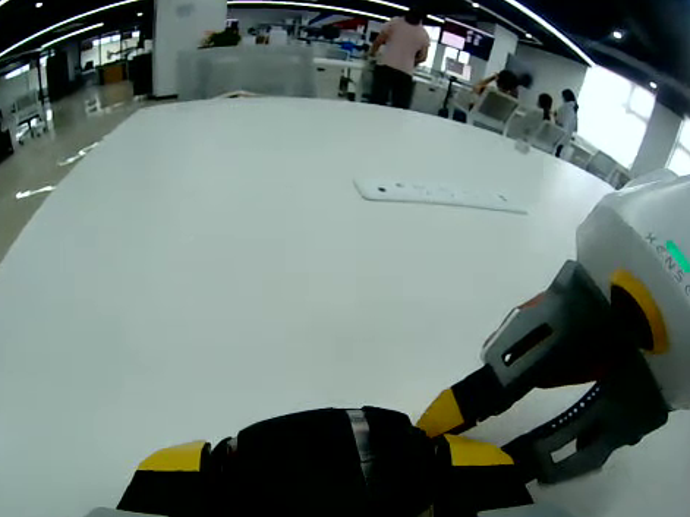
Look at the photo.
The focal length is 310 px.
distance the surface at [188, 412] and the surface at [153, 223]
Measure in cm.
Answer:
About 20.2 cm
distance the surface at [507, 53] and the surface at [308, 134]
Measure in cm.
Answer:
About 474.4 cm
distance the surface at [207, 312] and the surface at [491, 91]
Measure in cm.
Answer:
About 302.7 cm
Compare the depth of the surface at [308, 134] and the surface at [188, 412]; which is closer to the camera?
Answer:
The surface at [188, 412]
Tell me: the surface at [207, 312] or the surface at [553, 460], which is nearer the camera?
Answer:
The surface at [553, 460]
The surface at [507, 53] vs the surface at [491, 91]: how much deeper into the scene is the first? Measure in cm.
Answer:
About 106.0 cm
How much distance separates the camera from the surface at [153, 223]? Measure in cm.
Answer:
About 26.7 cm
